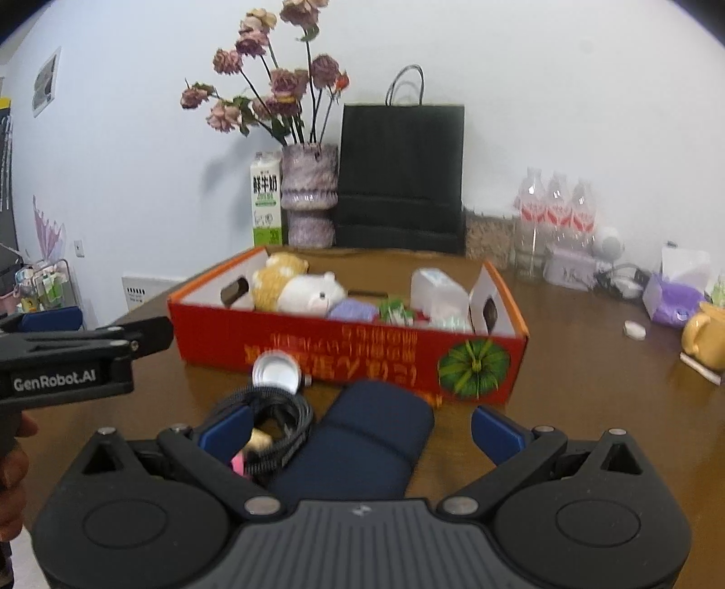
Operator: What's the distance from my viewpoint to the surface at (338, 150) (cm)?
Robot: 72.5 centimeters.
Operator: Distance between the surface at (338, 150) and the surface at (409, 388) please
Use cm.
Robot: 65.6 centimeters.
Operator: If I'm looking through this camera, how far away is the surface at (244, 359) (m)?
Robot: 0.303 meters.
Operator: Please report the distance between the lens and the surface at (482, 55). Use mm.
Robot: 533 millimeters.
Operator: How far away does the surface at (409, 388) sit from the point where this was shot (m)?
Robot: 0.283 meters.
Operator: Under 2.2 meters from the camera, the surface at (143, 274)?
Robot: Yes.
